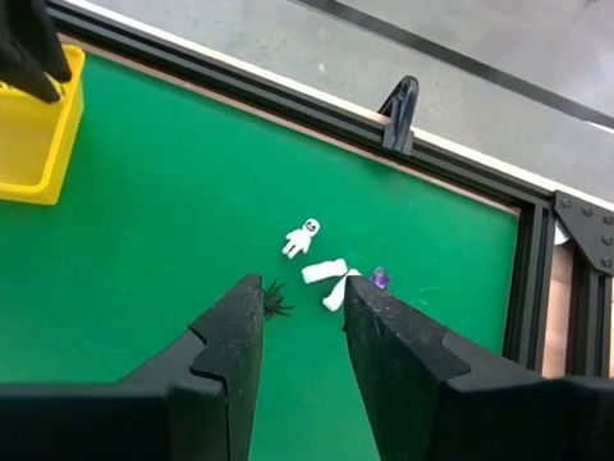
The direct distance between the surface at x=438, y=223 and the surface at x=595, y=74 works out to seventy-one inches.
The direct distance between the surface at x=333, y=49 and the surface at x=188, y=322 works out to fifty-five inches.
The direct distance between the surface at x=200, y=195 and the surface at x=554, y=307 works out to twelve inches.
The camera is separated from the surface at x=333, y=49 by fifty-nine inches.
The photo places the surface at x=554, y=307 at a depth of fourteen inches.
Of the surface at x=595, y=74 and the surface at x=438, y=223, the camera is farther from the surface at x=595, y=74.
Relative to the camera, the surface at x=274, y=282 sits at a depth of twelve inches.
